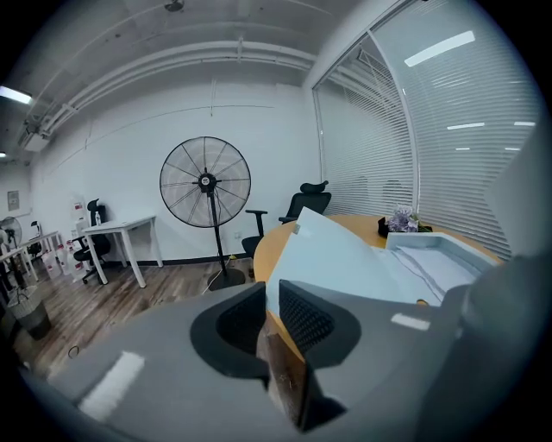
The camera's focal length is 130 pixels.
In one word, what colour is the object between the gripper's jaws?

Brown

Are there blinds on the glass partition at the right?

Yes, there are blinds.

Is the office chair at [307, 202] less than 2 meters from the camera? (Y/N)

Y.

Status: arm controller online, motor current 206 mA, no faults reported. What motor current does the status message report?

206 mA

is the fan at [205, 182] further away than 2.3 meters from cam
(Y/N)

N.

Could you estimate how far pixel [310, 202] is from the camera?

It's 1.3 meters away.

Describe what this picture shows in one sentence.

A wide-angle view of an office, with a gripper in the foreground, a round wooden table, a large black standing fan, desks, chairs and glass partitions with blinds.

